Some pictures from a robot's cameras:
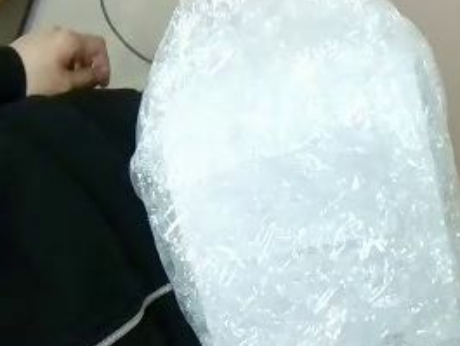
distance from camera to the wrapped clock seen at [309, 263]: 10.3 centimetres
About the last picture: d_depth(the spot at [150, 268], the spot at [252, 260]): 34.8 centimetres
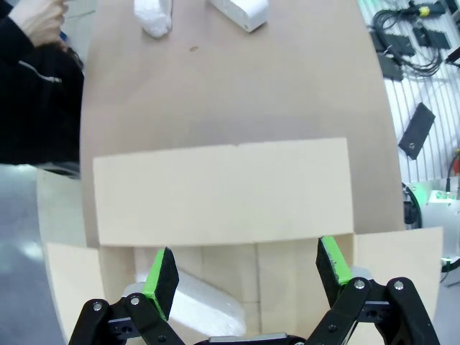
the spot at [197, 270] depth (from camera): 41.4 centimetres
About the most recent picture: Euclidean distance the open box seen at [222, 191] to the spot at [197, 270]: 17.7 centimetres
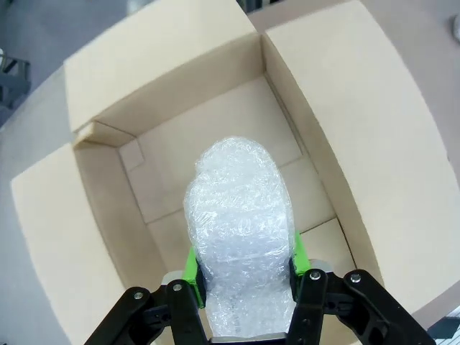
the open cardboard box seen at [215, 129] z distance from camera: 34.6 centimetres
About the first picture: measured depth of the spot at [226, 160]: 10.2 centimetres
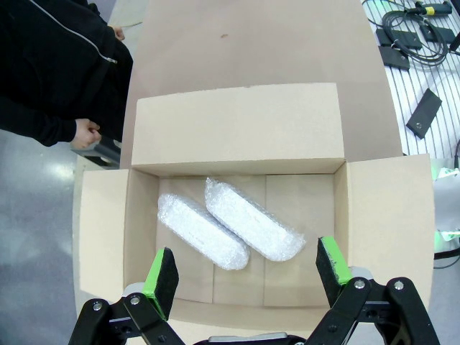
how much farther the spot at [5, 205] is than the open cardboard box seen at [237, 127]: 148.4 centimetres
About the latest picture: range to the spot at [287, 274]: 43.5 centimetres
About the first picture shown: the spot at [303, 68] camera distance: 9.8 centimetres
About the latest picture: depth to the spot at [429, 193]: 27.8 centimetres
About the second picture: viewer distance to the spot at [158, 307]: 10.2 centimetres
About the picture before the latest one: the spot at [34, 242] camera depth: 25.5 centimetres
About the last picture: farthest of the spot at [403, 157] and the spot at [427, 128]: The spot at [427, 128]
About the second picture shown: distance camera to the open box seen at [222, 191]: 31.5 centimetres
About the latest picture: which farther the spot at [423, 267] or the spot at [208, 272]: The spot at [208, 272]
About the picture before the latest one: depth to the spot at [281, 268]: 12.6 centimetres
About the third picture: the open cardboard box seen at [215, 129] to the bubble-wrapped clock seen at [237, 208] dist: 23.9 centimetres
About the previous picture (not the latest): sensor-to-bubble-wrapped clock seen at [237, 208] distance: 12.1 centimetres
